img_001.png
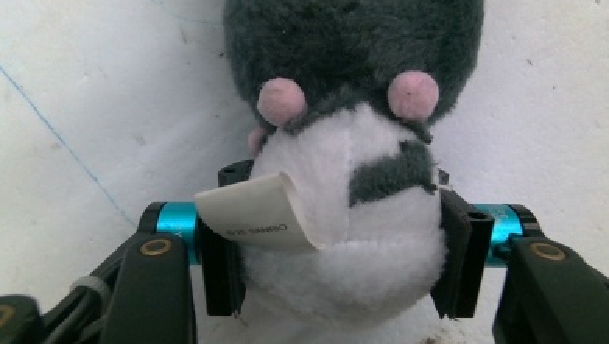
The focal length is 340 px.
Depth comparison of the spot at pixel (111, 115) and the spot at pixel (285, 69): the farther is the spot at pixel (111, 115).
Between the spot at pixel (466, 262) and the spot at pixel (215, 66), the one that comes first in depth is the spot at pixel (466, 262).
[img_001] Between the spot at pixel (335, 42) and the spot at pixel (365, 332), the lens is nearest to the spot at pixel (335, 42).
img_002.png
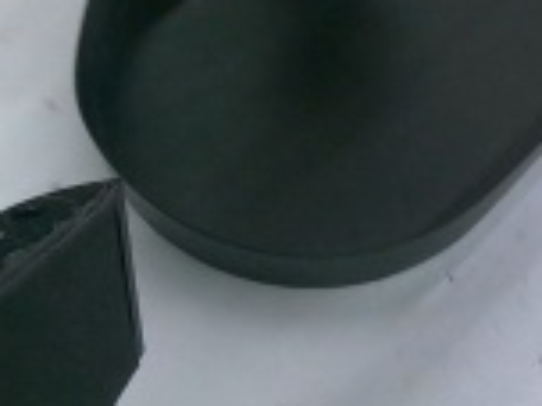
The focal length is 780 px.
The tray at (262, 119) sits 26.9 cm from the camera.
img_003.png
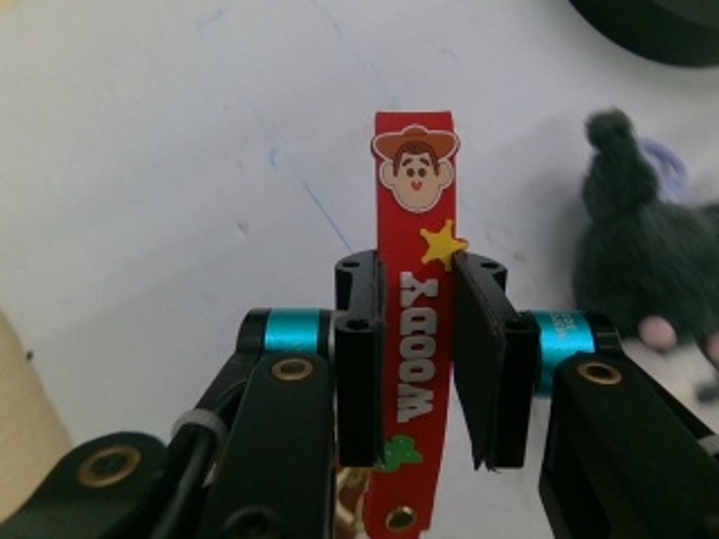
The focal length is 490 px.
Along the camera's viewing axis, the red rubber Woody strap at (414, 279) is 11.1 cm out.
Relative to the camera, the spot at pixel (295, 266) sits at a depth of 20.7 cm.
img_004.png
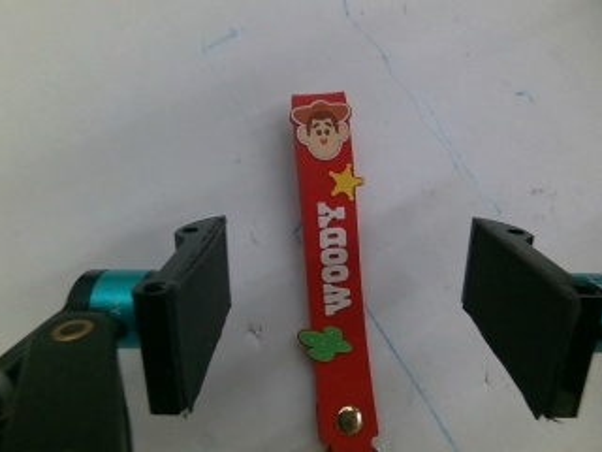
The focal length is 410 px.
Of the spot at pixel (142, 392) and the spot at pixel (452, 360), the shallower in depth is the spot at pixel (142, 392).
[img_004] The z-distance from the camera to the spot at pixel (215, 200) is 12.8 cm.
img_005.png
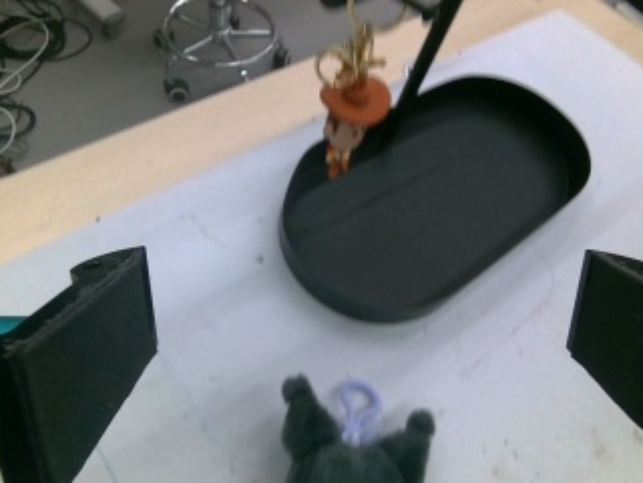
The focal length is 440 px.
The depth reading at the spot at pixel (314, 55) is 143.4 cm.
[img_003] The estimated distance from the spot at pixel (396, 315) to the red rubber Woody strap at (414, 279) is 0.9 cm.
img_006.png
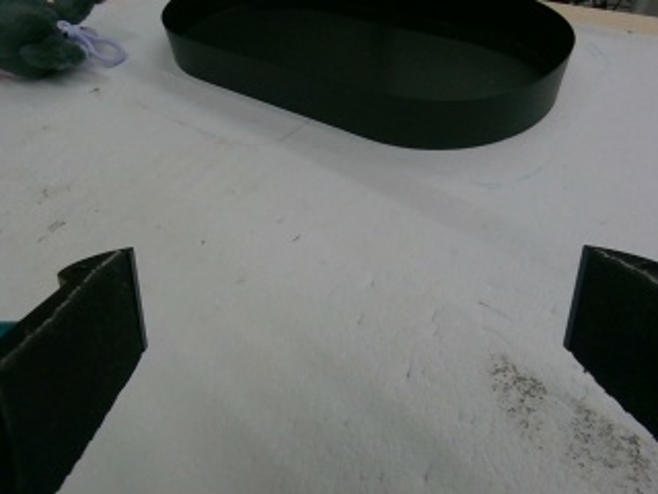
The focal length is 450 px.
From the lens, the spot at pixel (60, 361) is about 6.3 cm away.
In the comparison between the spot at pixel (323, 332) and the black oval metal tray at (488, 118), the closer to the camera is the spot at pixel (323, 332).
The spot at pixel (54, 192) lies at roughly 24.3 cm from the camera.
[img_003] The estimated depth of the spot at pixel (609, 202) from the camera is 18.1 cm.
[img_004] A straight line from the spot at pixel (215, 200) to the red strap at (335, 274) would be 4.4 cm long.
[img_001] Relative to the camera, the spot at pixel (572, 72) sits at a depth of 12.9 cm.
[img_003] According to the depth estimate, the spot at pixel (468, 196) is 21.6 cm from the camera.
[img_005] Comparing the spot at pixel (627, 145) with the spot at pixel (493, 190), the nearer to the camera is the spot at pixel (493, 190).
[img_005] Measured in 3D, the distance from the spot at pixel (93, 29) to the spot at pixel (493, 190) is 141.9 cm.
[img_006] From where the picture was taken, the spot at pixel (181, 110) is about 29.3 cm away.
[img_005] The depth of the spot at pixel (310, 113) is 42.3 cm.
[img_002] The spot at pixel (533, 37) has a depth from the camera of 28.2 cm.
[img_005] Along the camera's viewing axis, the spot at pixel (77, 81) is 122.3 cm out.
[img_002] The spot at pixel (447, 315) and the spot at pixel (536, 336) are 2.9 cm apart.
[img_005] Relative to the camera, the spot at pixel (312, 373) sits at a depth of 28.2 cm.
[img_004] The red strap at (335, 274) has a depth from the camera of 12.0 cm.
